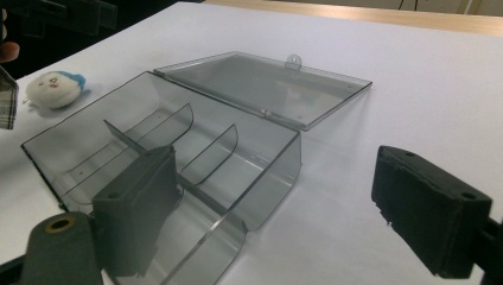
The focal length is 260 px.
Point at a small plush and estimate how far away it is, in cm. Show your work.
Location: (55, 89)
Opposite edges: (55, 71), (55, 108)
Apparent size = 108 - 71 = 37 px
Real size ≈ 4.6 cm
Depth = focal length · real size / apparent size = 260 · 4.6 / 37 = 32.3 cm
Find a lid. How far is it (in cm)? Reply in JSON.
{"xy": [292, 94], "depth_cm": 25.7}
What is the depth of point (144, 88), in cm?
25.8
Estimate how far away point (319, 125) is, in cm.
22.0
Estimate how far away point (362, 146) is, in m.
0.197
